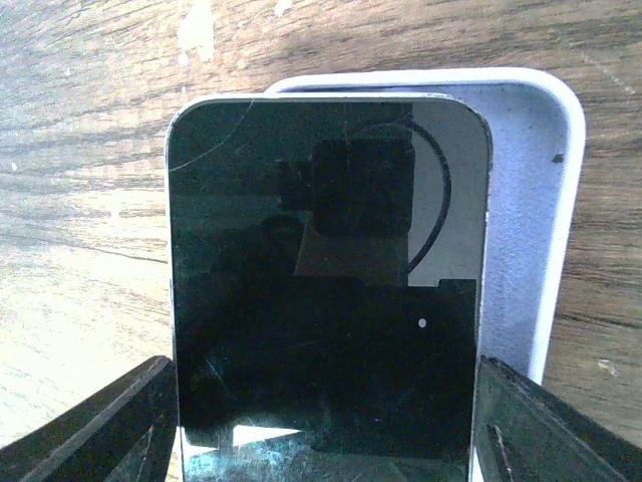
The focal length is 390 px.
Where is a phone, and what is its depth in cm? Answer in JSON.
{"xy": [328, 211], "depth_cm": 8.6}
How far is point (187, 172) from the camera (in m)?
0.087
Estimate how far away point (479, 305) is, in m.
0.085
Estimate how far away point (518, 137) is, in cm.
8.6
